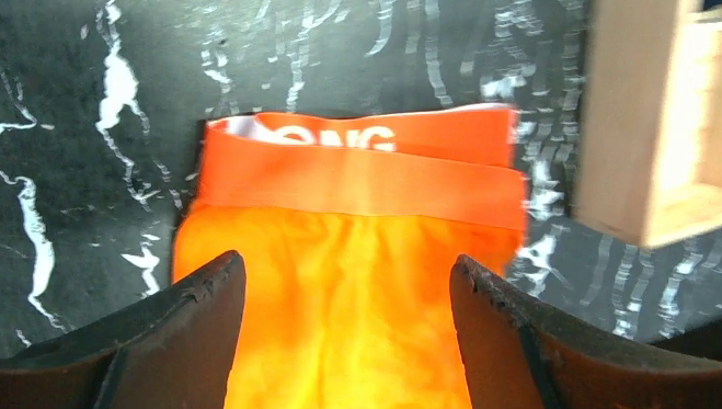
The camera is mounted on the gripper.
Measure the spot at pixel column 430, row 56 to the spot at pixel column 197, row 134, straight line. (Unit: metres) 0.11 m
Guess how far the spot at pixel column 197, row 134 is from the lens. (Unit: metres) 0.19 m
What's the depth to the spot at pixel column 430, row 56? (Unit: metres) 0.23 m
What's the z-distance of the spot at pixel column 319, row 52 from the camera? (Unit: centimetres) 20 cm
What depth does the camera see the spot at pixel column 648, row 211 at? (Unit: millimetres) 253 mm
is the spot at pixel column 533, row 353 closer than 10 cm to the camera yes
